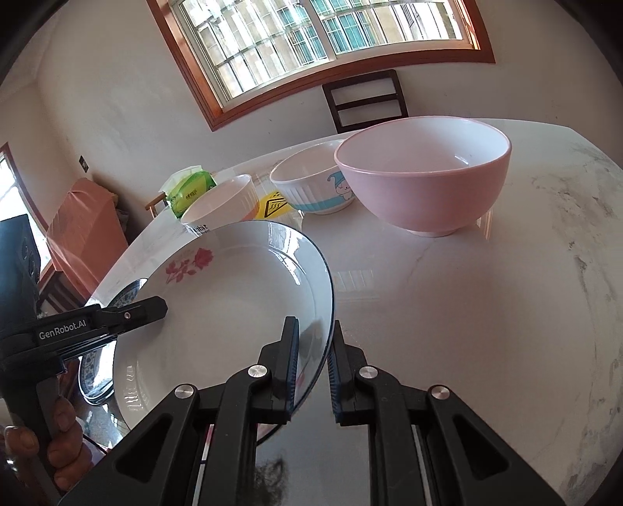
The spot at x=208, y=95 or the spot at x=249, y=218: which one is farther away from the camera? The spot at x=208, y=95.
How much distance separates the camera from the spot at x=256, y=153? 48 inches.
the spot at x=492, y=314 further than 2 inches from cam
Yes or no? Yes.
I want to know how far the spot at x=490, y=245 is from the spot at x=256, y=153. 52 inches.
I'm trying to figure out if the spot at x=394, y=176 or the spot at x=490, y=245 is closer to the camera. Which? The spot at x=394, y=176.
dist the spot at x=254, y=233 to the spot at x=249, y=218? 5 inches.
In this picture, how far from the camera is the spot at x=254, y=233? 7 inches.
